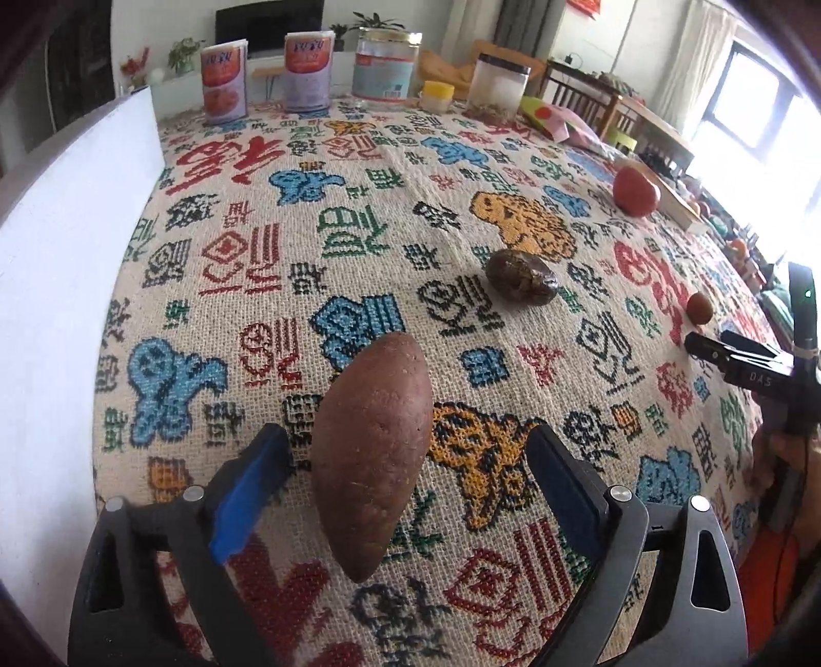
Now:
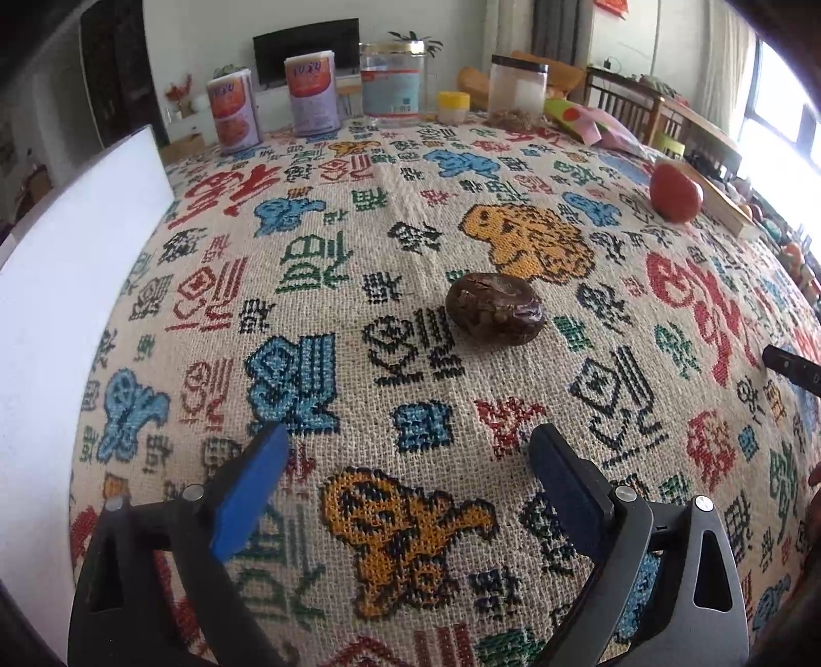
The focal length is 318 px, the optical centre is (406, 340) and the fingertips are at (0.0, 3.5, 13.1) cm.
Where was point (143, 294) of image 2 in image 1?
[156, 259]
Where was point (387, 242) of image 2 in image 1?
[415, 219]
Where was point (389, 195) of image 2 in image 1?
[403, 176]
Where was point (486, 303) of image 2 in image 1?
[525, 272]
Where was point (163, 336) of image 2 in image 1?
[199, 300]
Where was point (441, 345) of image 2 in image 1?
[483, 304]
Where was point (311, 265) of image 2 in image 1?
[350, 234]
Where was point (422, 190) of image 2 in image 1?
[429, 174]
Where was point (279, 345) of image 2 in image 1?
[342, 304]
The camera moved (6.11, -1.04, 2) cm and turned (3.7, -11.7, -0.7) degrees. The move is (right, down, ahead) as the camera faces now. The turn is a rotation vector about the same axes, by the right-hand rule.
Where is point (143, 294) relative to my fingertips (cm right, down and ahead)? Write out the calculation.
In image 1: (156, 259)
Lens distortion: too large to triangulate
Depth by eye ≈ 17.0 cm
Right of the camera ≈ -19.1 cm
Down from the camera ≈ -3.3 cm
From the fingertips = (right, down, depth) - fingertips = (-19.1, -3.3, 17.0) - (0.0, 3.5, 13.1) = (-19.1, -6.8, 3.9) cm
Between the fingers? no
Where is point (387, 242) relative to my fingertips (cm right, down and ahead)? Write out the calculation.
In image 1: (415, 219)
Lens distortion: small
Corrected for the turn = (415, 219) rotated by (-3.7, 11.7, 0.7) degrees = (482, 240)
Disparity in x = 482 - 387 = 95 px
Pixels from centre = 482 - 406 = 76 px
Depth = (focal length * move right - pixels from centre * move ahead) / disparity = (318 * 6.11 - 76 * 2) / 95 = (1942.98 - 152) / 95 = 1790.98 / 95 = 18.9 cm
Right of the camera = (x - centre x) * depth / focal length = (387 - 406) * 18.9 / 318 = -1.1 cm
Down from the camera = (y - centre y) * depth / focal length = (242 - 340) * 18.9 / 318 = -5.8 cm
From the fingertips = (right, down, depth) - fingertips = (-1.1, -5.8, 18.9) - (0.0, 3.5, 13.1) = (-1.1, -9.3, 5.8) cm
Between the fingers? no
